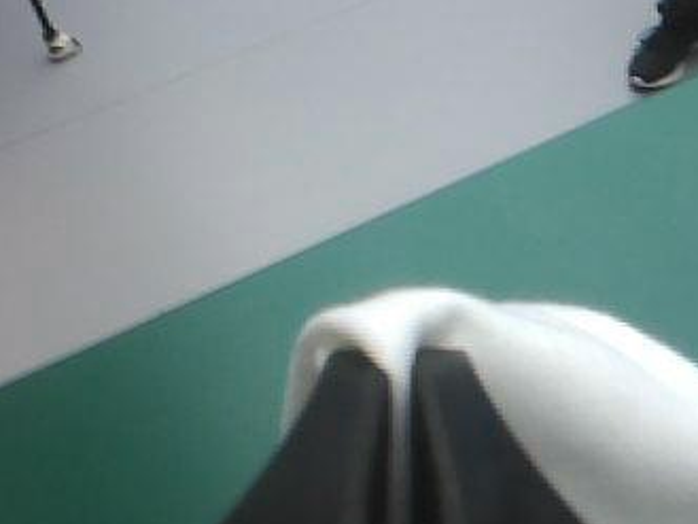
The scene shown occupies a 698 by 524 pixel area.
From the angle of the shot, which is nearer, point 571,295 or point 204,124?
point 571,295

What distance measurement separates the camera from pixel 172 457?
0.73 m

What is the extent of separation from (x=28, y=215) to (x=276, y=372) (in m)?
1.75

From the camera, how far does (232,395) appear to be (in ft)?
2.49

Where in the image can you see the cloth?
(618, 414)

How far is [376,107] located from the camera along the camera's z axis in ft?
7.82

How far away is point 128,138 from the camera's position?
2.51 metres

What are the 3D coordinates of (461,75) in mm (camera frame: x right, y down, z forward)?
(261, -433, 2395)

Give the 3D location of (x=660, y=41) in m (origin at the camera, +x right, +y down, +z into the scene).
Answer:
(0.660, -0.466, 2.164)

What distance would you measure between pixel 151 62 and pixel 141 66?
0.100 ft

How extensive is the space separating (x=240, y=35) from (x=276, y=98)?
1.105 ft

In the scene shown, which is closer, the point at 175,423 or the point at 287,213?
the point at 175,423

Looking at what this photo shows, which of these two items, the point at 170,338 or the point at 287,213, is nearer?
the point at 170,338

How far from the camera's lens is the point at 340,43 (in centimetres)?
260.7

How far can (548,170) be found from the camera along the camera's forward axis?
33.56 inches

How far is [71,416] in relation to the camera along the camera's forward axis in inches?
30.69

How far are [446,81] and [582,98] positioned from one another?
327 mm

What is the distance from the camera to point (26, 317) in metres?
2.15
